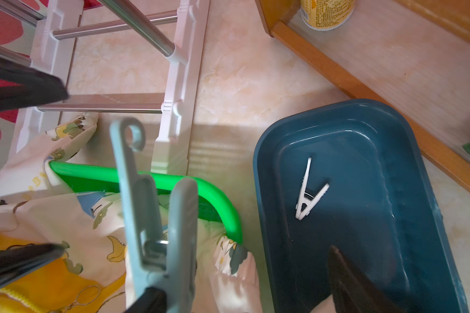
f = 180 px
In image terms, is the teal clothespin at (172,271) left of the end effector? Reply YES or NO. YES
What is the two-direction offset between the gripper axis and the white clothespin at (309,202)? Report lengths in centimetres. right by 6.6 centimetres, down by 7.4 centimetres
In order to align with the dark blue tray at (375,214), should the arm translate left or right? right
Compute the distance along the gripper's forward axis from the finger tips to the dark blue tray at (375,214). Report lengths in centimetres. 11.1 centimetres
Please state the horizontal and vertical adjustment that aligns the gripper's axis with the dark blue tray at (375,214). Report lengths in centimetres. right by 14.5 centimetres, down by 7.6 centimetres
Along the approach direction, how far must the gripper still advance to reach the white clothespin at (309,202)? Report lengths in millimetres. 131 millimetres
